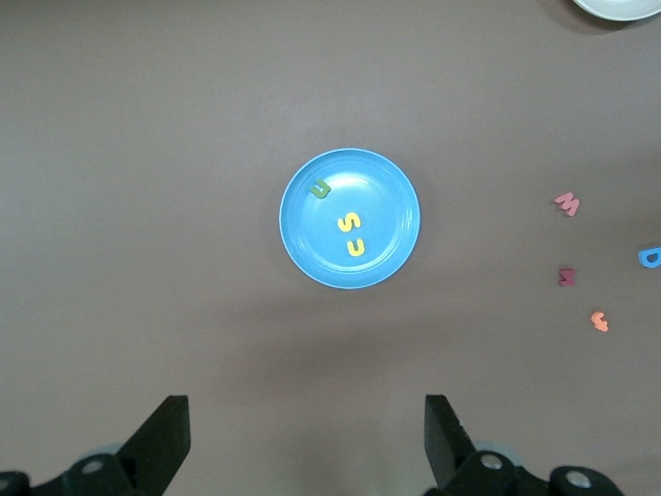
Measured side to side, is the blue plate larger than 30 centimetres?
Nope.

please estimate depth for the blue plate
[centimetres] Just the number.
57.7

